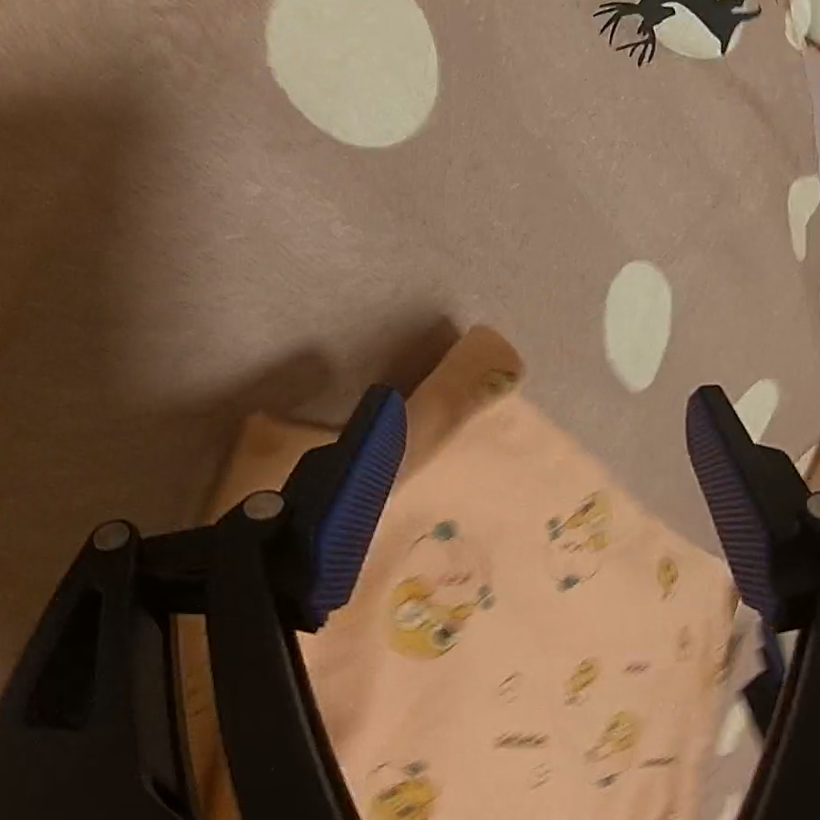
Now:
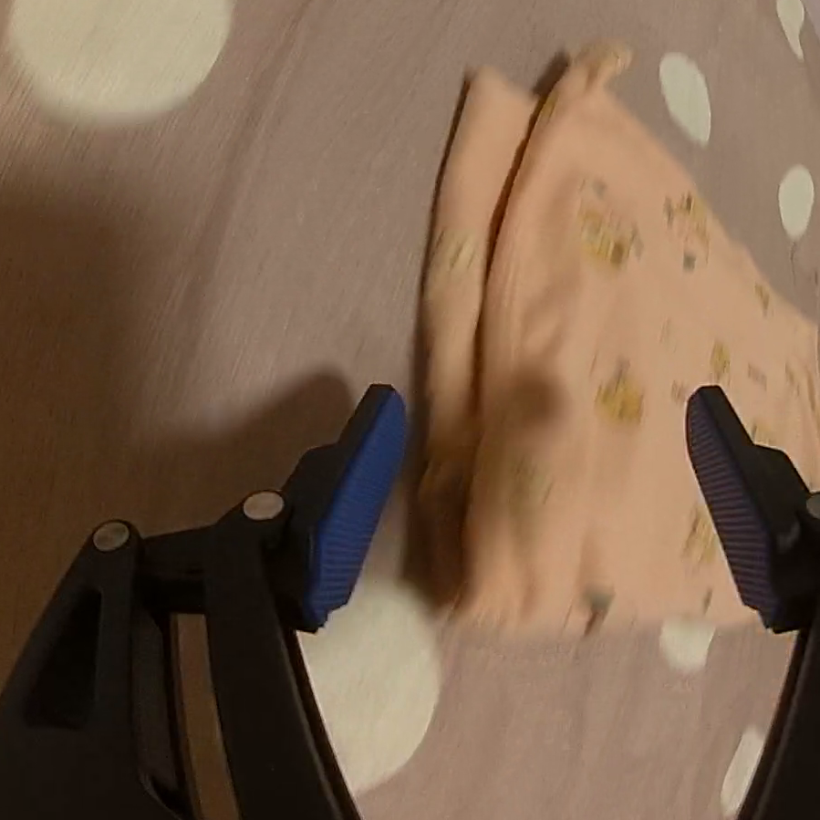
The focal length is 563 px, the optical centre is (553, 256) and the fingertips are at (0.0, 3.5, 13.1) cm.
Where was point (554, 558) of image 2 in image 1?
out of view
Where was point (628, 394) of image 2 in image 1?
[416, 797]
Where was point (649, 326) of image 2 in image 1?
[480, 692]
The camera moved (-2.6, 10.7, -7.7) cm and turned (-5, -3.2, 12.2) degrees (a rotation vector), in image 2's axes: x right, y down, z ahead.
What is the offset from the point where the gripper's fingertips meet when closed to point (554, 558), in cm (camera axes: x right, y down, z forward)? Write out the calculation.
Same point in image 1: out of view, so can't triangulate
Depth ≈ 15.6 cm
Right of the camera ≈ 0.0 cm
Down from the camera ≈ 9.3 cm
Offset = (right, down, depth) − fingertips = (0.0, 9.3, 15.6) − (0.0, 3.5, 13.1) = (0.0, 5.8, 2.5) cm
Between the fingers? no
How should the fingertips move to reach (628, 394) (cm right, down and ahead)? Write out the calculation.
Same point in image 1: (416, 797)
Lens distortion: too large to triangulate
Depth ≈ 21.0 cm
Right of the camera ≈ 2.9 cm
Down from the camera ≈ 5.3 cm
Offset = (right, down, depth) − fingertips = (2.9, 5.3, 21.0) − (0.0, 3.5, 13.1) = (2.9, 1.8, 7.9) cm
Between the fingers? no
